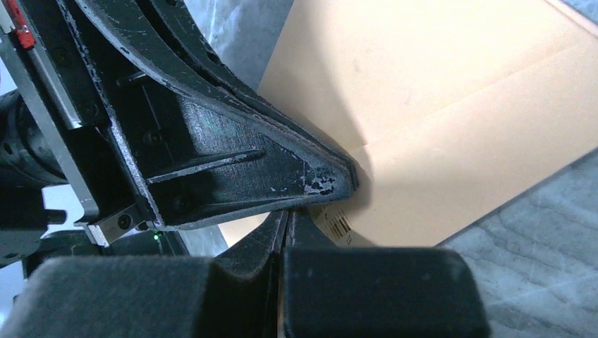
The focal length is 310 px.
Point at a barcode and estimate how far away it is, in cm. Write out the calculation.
Location: (337, 225)
Edge pixels: (327, 214), (344, 235)
Apparent span = sqrt((344 - 327)^2 + (235 - 214)^2) = 27 px
True span: about 1.2 cm
Depth = focal length * true span / apparent span = 310 * 1.2 / 27 = 13.8 cm
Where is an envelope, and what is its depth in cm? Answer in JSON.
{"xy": [445, 87], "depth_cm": 8.9}
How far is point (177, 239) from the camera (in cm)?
37.6
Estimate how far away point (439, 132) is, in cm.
9.3
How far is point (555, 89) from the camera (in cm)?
7.0
